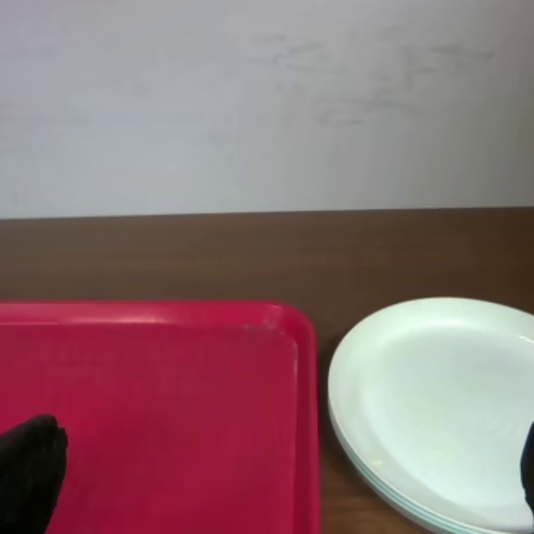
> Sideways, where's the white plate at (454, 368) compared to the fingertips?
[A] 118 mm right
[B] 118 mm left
[A]
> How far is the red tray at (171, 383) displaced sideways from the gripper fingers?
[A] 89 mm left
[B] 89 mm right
[A]
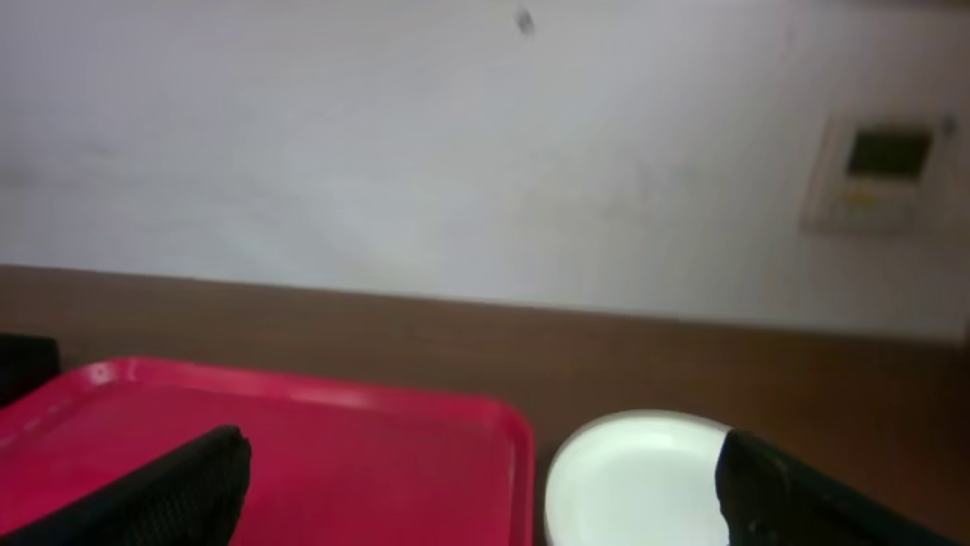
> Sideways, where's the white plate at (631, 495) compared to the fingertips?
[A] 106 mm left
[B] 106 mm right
[B]
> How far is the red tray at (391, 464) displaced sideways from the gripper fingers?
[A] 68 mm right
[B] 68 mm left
[B]
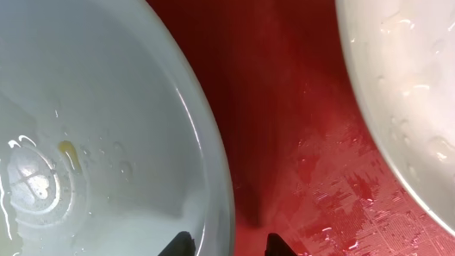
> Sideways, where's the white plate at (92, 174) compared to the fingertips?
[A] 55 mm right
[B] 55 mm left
[B]
